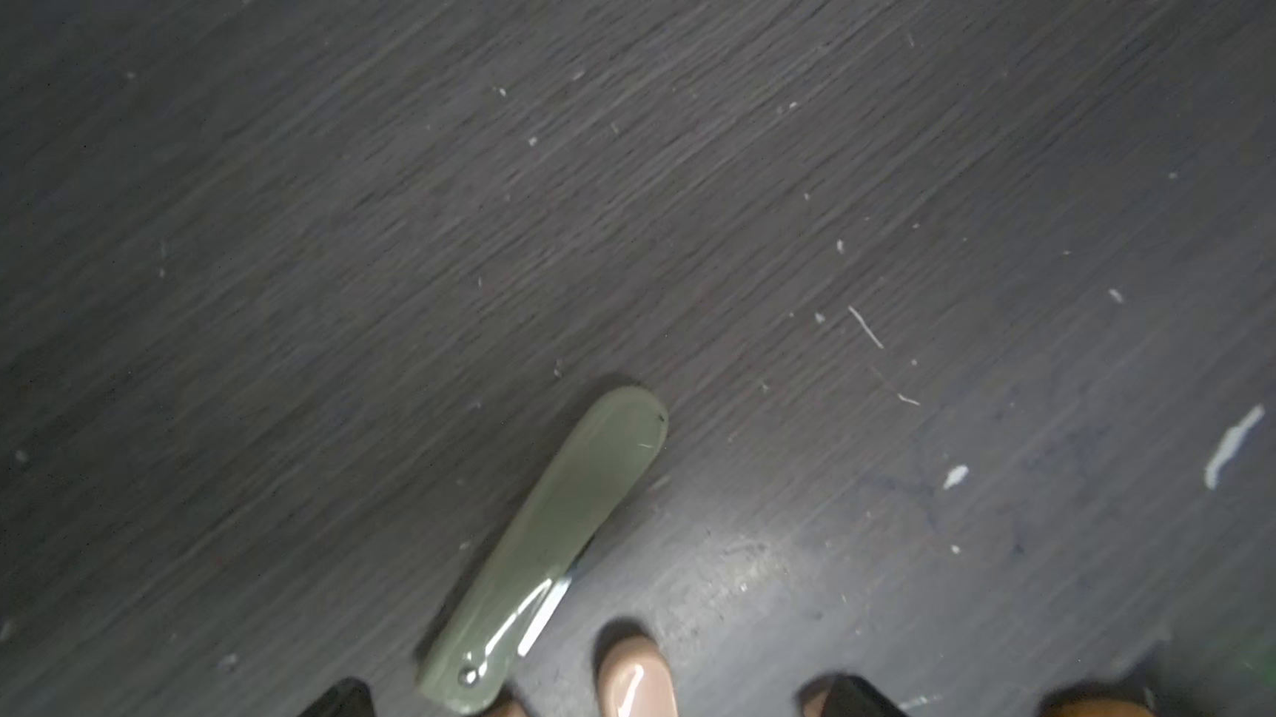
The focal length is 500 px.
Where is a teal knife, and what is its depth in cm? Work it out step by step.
Position in the image: (613, 442)
Opposite edges: (442, 704), (647, 391)
Span in pixels = √((647 - 442)² + (704 - 391)²) = 374 px
Physical span ≈ 10.0 cm
Depth = focal length · physical span / span in pixels = 500 · 10.0 / 374 = 13.4 cm
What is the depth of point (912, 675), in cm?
16.7
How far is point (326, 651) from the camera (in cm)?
13.8
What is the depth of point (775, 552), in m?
0.157
